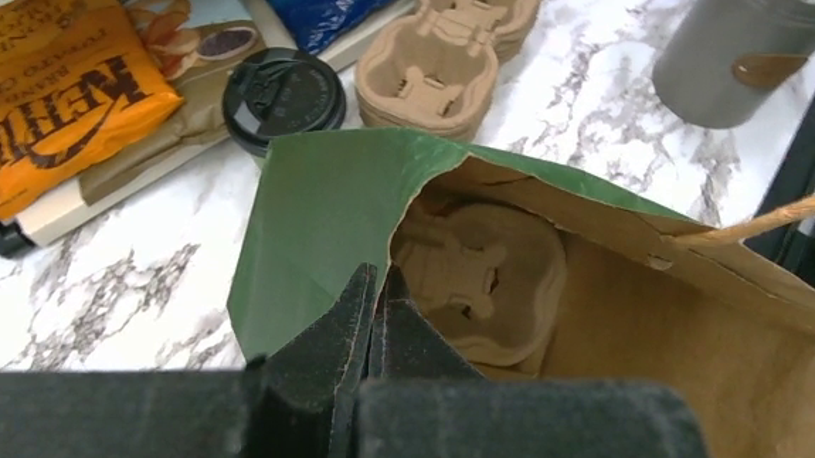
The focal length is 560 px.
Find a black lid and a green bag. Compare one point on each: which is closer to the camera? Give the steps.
Black lid: at (281, 91), depth ≈ 39.7 cm
Green bag: at (669, 302), depth ≈ 27.8 cm
Compare the depths: 27.8 < 39.7
Answer: green bag
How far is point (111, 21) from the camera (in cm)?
47.9
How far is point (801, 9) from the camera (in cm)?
39.4
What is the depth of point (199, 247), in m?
0.47
